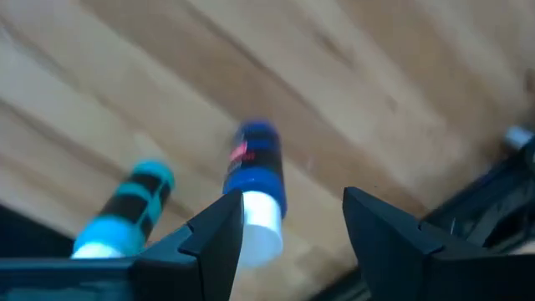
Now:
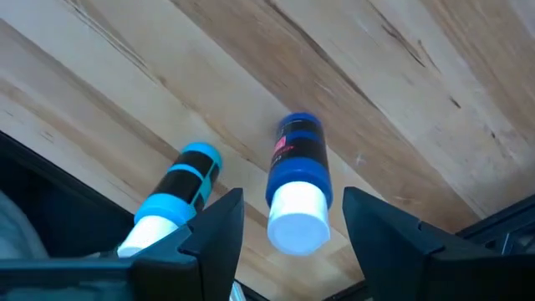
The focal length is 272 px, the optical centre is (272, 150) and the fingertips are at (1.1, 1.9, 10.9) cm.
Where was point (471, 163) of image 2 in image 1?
[414, 159]
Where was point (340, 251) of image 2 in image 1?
[305, 256]
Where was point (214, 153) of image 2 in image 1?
[163, 170]
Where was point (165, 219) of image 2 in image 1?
[107, 244]
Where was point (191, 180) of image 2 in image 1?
[137, 201]
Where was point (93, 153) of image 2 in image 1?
[29, 181]
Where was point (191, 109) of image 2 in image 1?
[135, 129]
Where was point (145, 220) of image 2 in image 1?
[87, 246]
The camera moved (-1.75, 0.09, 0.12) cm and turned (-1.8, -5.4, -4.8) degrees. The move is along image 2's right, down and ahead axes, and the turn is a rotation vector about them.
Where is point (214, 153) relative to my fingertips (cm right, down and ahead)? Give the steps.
Same point in image 1: (163, 170)
Lens distortion: small
Without the rotation = (163, 170) rotated by (1.8, 5.4, 4.8) degrees = (191, 153)
Disparity in x = 191 - 214 = -23 px
Pixels from centre = 191 - 272 = -81 px
Depth = (focal length * move right - pixels from centre * move ahead) / disparity = (272 * (-1.75) - (-81) * 0.12) / (-23) = (-476 - (-9.72)) / (-23) = -466.28 / (-23) = 20.3 cm
Right of the camera = (x - centre x) * depth / focal length = (214 - 272) * 20.3 / 272 = -4.3 cm
Down from the camera = (y - centre y) * depth / focal length = (153 - 150) * 20.3 / 272 = 0.2 cm
Offset = (right, down, depth) - fingertips = (-4.3, 0.2, 20.3) - (1.1, 1.9, 10.9) = (-5.4, -1.7, 9.4) cm
Between the fingers? no
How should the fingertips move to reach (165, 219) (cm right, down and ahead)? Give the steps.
Same point in image 1: (107, 244)
Lens distortion: small
Without the rotation = (107, 244) rotated by (1.8, 5.4, 4.8) degrees = (135, 218)
Disparity in x = 135 - 165 = -30 px
Pixels from centre = 135 - 272 = -137 px
Depth = (focal length * move right - pixels from centre * move ahead) / disparity = (272 * (-1.75) - (-137) * 0.12) / (-30) = (-476 - (-16.44)) / (-30) = -459.56 / (-30) = 15.3 cm
Right of the camera = (x - centre x) * depth / focal length = (165 - 272) * 15.3 / 272 = -6.0 cm
Down from the camera = (y - centre y) * depth / focal length = (219 - 150) * 15.3 / 272 = 3.9 cm
Offset = (right, down, depth) - fingertips = (-6.0, 3.9, 15.3) - (1.1, 1.9, 10.9) = (-7.1, 2.0, 4.4) cm
Between the fingers? no
